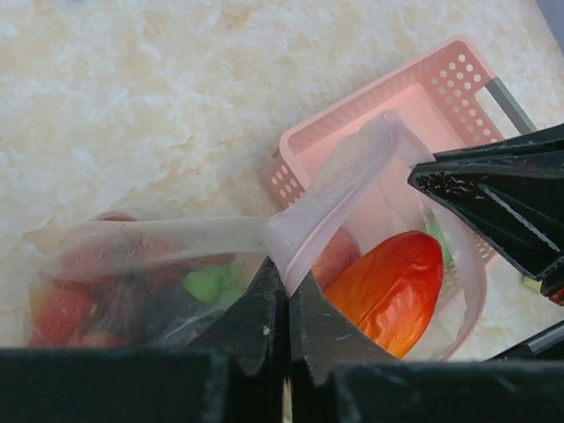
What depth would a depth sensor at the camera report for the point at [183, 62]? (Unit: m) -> 0.472m
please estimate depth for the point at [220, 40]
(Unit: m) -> 0.496m
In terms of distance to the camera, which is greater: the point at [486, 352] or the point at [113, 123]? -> The point at [486, 352]
